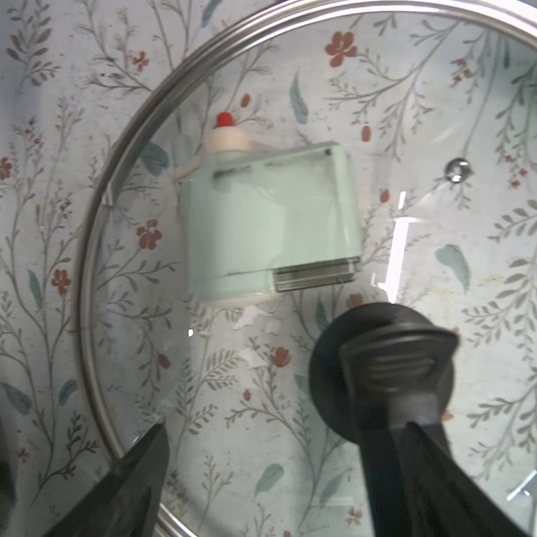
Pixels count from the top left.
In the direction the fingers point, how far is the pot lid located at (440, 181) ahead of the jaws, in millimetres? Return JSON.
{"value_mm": 112}
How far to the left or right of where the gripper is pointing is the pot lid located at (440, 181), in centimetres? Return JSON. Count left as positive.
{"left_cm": -9.0}
